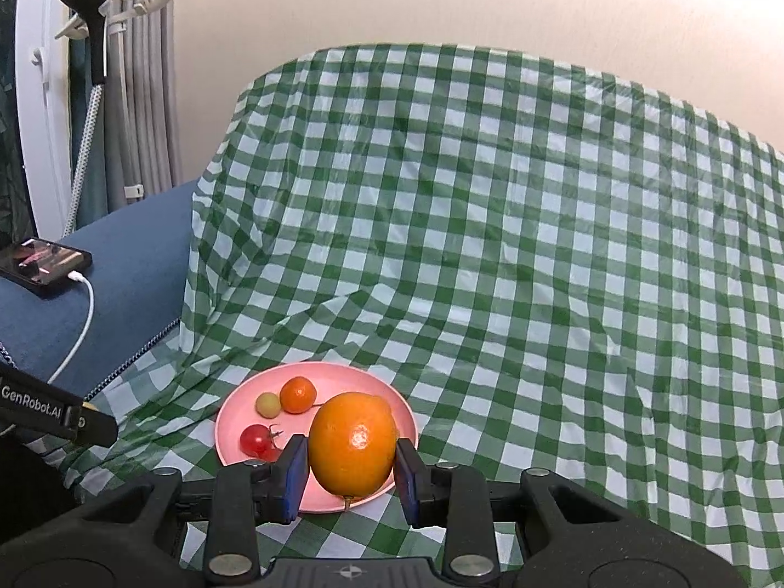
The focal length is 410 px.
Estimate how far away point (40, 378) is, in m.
0.311
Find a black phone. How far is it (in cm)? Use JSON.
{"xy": [34, 263], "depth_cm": 34.9}
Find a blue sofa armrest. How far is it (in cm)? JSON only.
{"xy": [138, 246], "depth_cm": 45.5}
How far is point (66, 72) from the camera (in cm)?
65.8
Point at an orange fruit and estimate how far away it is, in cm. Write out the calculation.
Location: (351, 437)
Endpoints: (343, 496), (359, 392)
Size in the image = √((359 − 343)² + (496 − 392)²) = 105 px
Actual size ≈ 3.8 cm
Distance from the camera = focal length × actual size / size in the image = 410 × 3.8 / 105 = 14.8 cm
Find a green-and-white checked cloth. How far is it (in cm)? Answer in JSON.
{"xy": [562, 256], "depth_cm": 58.0}
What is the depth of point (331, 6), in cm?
69.4
